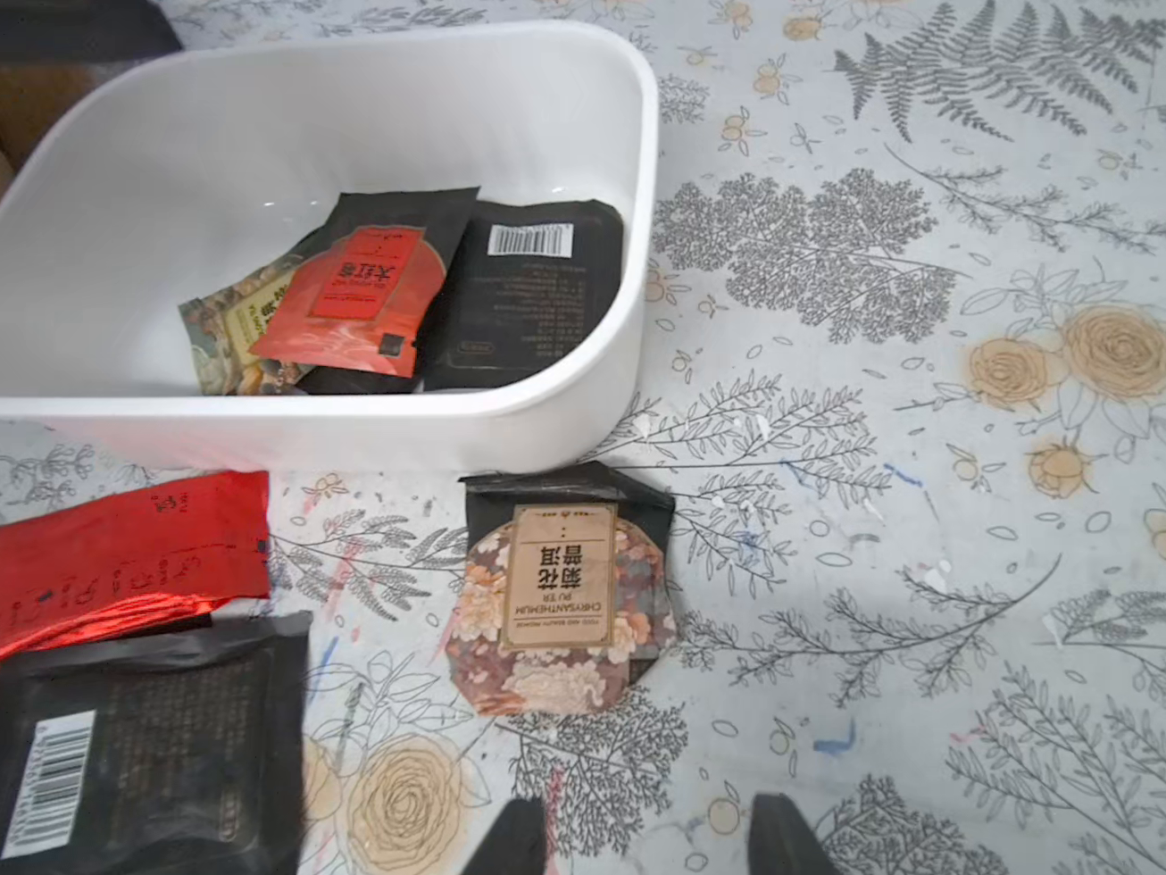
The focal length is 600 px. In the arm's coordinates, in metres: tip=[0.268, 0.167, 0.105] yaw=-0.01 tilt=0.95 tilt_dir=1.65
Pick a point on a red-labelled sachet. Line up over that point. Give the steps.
Red-labelled sachet: at (97, 570)
Spot straight below the gripper: (688, 826)
Gap right in the image ≈ -0.195 m
Gap up in the image ≈ 0.070 m
Image right, in the arm's axes = (cos(yaw), sin(yaw)) = (cos(-0.01), sin(-0.01)) = (1.000, -0.010)
Image up, in the arm's axes = (-sin(yaw), cos(yaw)) = (0.010, 1.000)
Move = gap right × image right + gap up × image up = -0.195 × (1.000, -0.010) + 0.070 × (0.010, 1.000) = (-0.194, 0.072) m
Target = tip + move = (0.268, 0.167) + (-0.194, 0.072) = (0.074, 0.239) m
Length of the move = √((-0.194)² + 0.072²) = 0.207 m
Lined up to begin with (within 0.02 m)? 0.207 ≥ 0.02, so no
